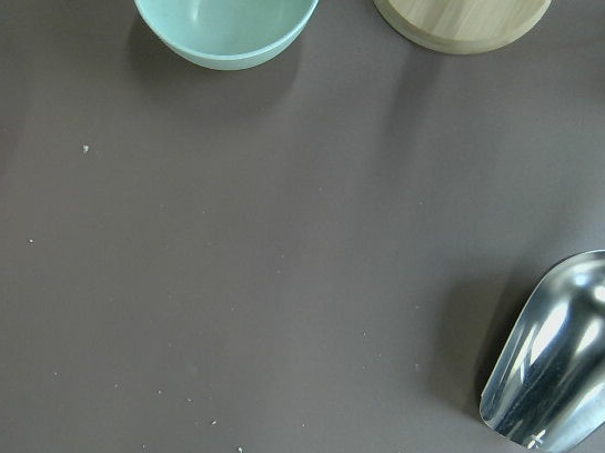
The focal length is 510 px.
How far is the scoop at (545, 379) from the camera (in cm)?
34.6
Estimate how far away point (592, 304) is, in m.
0.353
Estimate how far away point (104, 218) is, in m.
0.392
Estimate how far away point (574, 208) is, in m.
0.381
